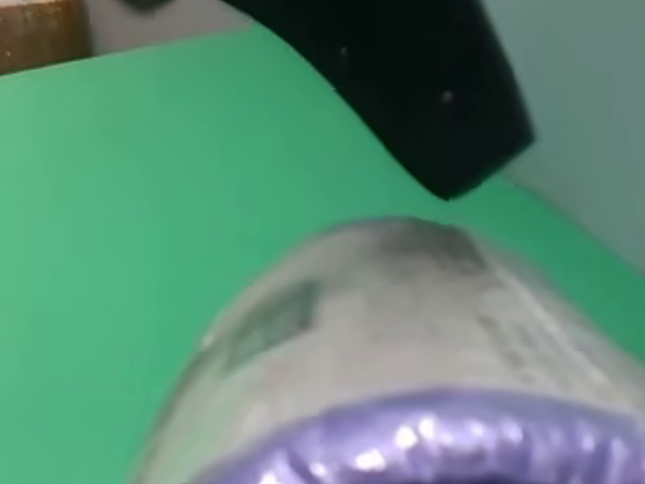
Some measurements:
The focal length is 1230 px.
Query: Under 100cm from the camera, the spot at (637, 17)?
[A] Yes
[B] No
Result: [A]
